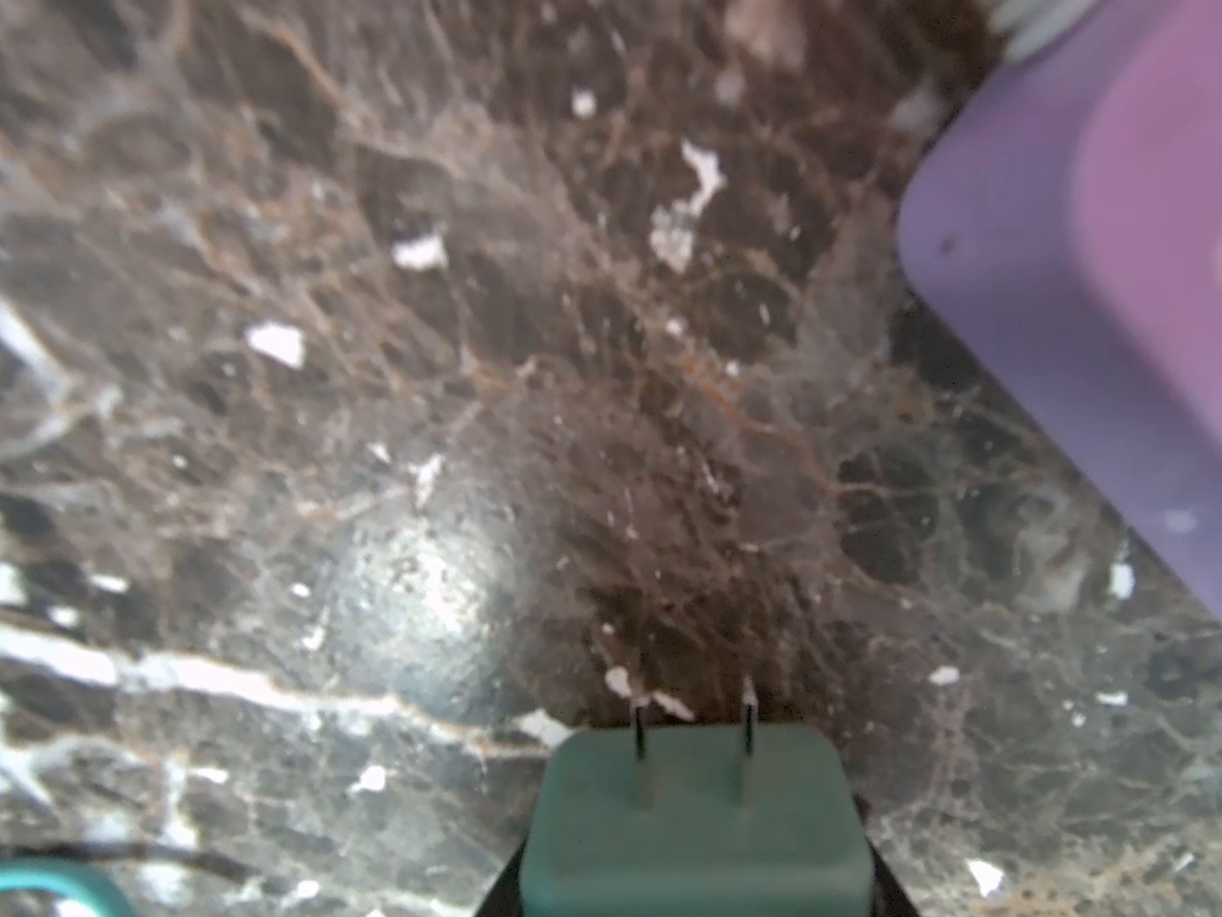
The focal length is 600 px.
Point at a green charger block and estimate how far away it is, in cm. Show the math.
Position in the image: (695, 861)
Edges: (521, 893), (872, 893)
Span in the image = 872 - 521 = 351 px
Physical span: about 4.0 cm
Distance from the camera = focal length * physical span / span in the image = 600 * 4.0 / 351 = 6.8 cm
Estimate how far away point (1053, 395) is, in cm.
6.8
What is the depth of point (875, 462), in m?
0.081
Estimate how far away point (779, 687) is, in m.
0.091
